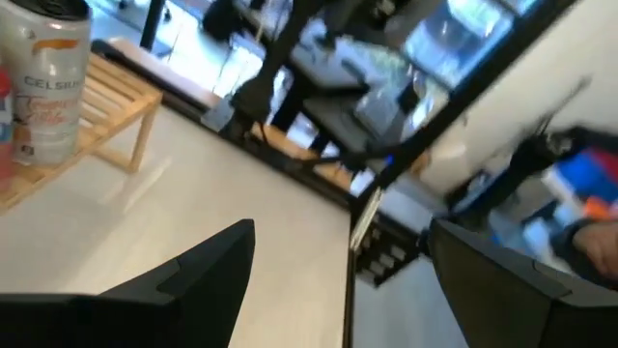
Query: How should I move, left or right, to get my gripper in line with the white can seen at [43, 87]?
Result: left
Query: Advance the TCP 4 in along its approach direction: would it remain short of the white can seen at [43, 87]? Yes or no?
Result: yes
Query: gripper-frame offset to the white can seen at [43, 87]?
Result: 8.8 in to the left, 1.5 in up, 6.3 in forward
